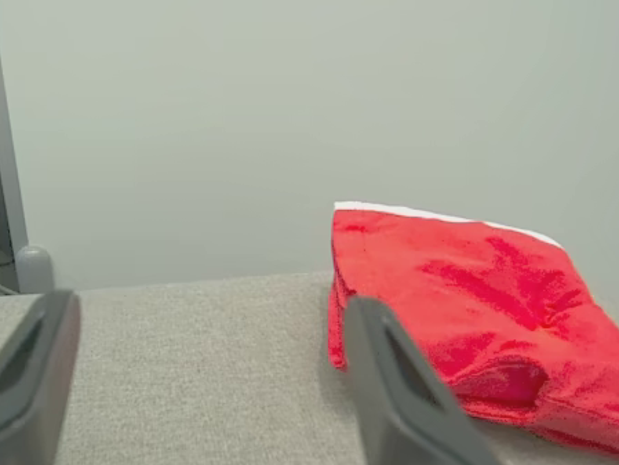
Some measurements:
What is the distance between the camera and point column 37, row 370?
3in.

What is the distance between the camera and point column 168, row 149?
29in.

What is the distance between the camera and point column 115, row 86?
27in.

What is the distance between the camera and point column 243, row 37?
28in.

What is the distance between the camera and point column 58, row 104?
27in.

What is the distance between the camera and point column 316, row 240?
32in.

